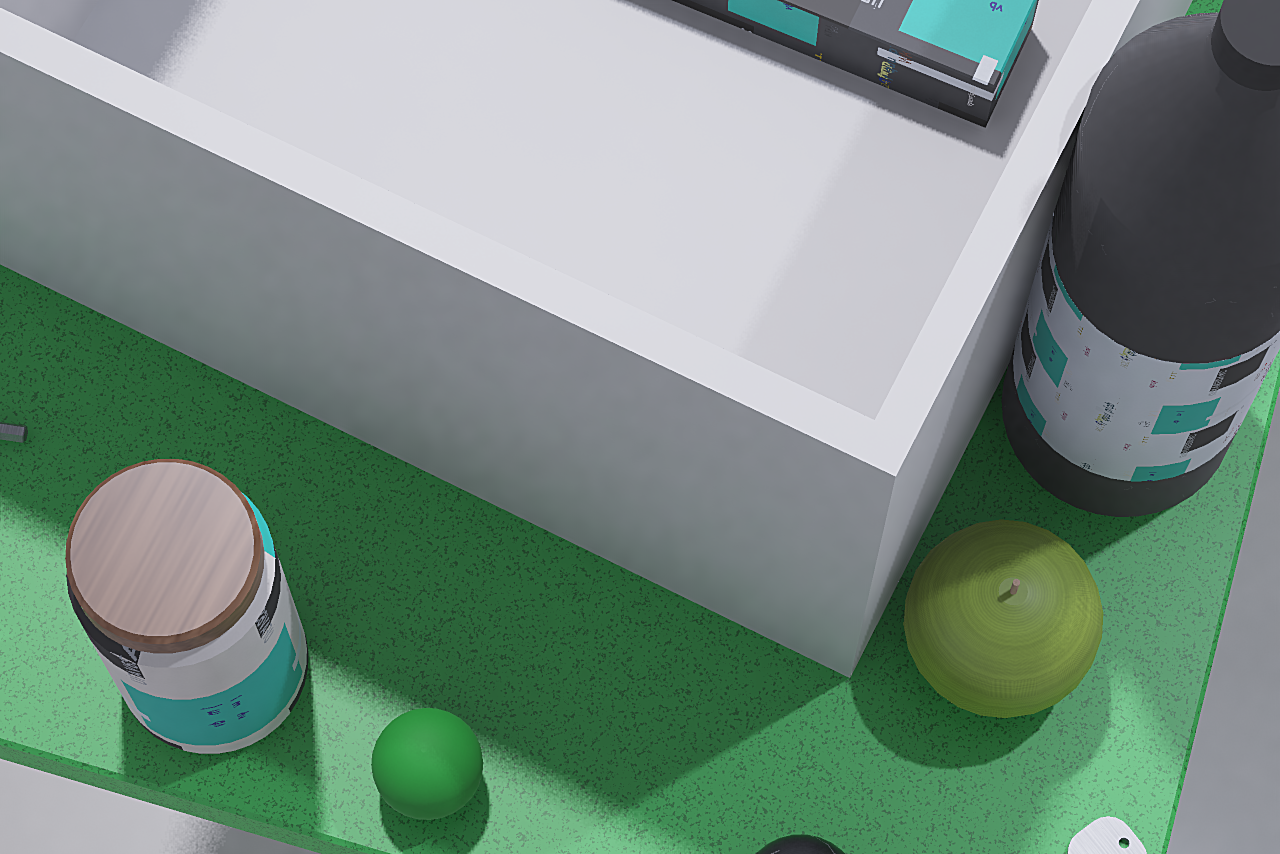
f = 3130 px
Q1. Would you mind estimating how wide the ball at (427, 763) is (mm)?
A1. About 39 millimeters

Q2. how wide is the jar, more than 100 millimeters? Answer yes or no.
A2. No

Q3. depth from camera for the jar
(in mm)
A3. About 1015 millimeters

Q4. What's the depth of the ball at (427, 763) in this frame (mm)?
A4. About 1097 millimeters

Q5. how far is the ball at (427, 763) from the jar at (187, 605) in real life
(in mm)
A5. About 125 millimeters

